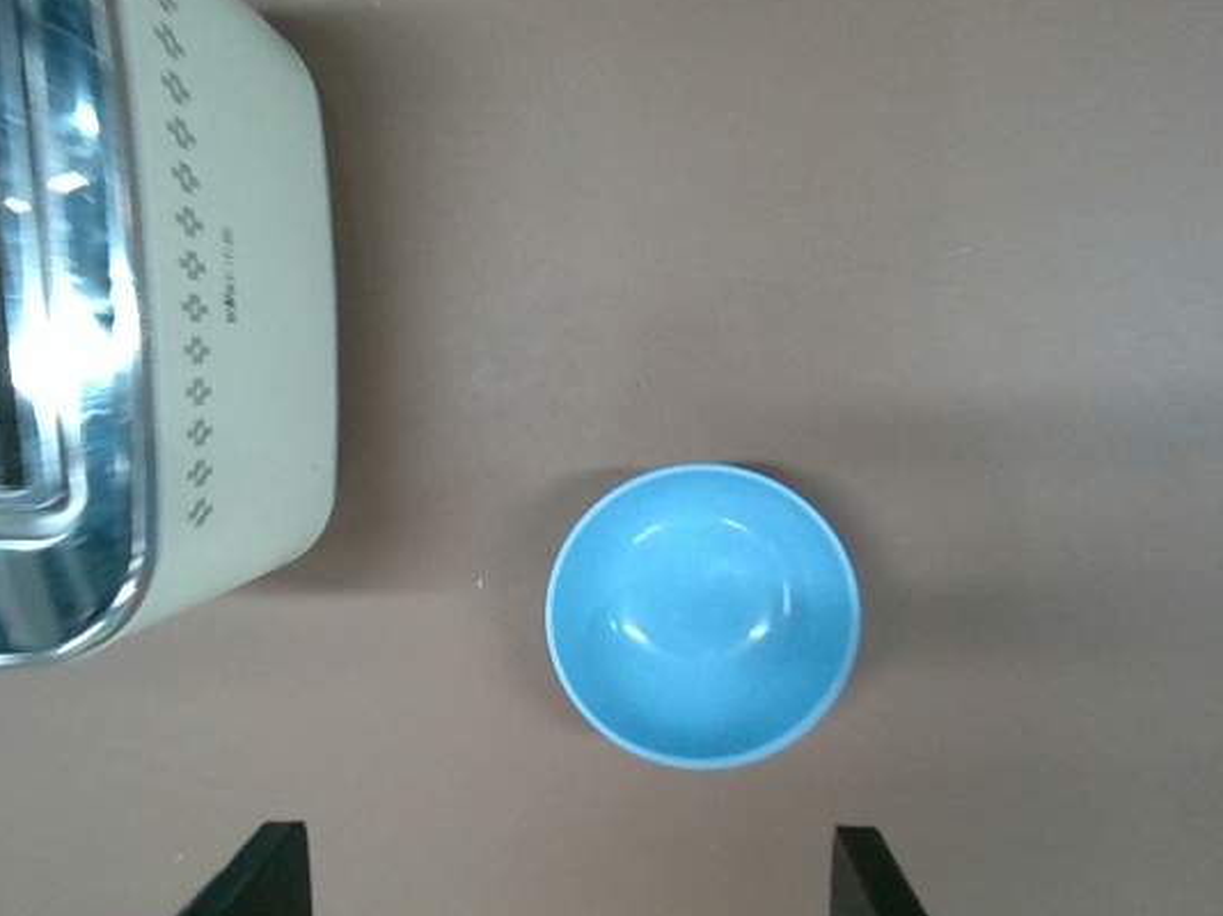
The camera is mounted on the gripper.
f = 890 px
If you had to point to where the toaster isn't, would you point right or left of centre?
right
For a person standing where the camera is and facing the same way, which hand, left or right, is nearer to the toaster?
left
